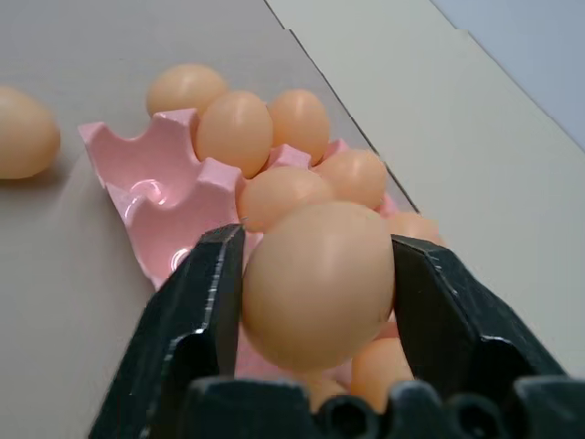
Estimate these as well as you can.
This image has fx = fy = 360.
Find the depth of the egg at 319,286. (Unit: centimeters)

8.0 cm from the camera.

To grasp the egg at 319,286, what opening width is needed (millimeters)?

36 mm wide.

